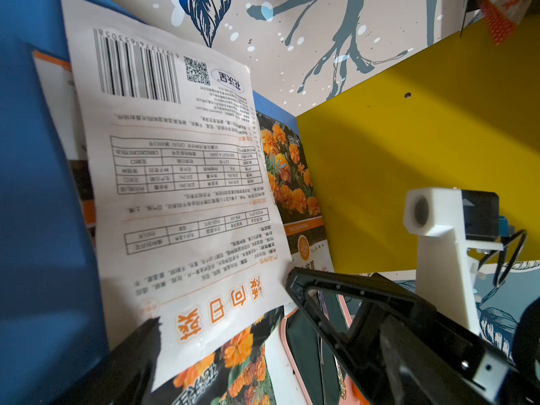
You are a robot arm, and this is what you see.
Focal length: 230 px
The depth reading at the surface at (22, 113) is 87mm.
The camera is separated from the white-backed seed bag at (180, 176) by 128mm.
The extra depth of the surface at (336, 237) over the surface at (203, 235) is 147mm.
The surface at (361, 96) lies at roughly 260mm from the camera.
